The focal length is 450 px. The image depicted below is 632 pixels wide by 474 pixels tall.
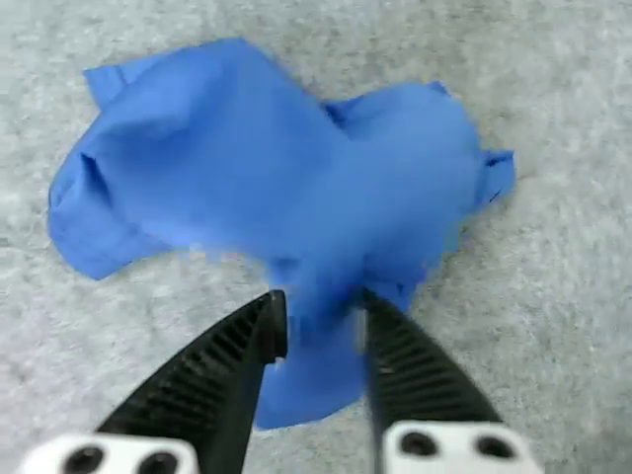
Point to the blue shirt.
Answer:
[268,168]

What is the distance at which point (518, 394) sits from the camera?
26.0cm

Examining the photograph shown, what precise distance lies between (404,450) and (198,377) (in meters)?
0.044

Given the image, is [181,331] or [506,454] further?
[181,331]

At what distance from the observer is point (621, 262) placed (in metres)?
0.258

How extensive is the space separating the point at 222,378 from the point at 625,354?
0.875ft

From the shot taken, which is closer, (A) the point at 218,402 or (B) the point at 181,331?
(A) the point at 218,402

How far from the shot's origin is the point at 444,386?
0.091 m

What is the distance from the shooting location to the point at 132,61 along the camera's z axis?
0.228 m

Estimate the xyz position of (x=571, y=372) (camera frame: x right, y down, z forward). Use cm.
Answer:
(15.4, 8.1, 26.0)

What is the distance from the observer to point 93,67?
0.234 metres

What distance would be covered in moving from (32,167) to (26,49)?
2.41 inches

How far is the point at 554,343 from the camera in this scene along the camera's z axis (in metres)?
0.258

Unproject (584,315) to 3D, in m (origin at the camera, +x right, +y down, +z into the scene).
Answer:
(0.160, 0.048, 0.258)

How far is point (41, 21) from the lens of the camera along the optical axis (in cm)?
23.5

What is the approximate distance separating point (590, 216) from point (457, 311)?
0.302 ft

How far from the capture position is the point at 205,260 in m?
0.248
